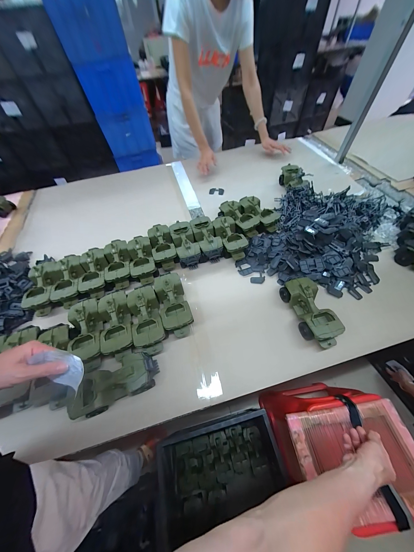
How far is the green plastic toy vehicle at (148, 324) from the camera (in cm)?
53.0
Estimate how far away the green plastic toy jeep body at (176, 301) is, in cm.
55.5
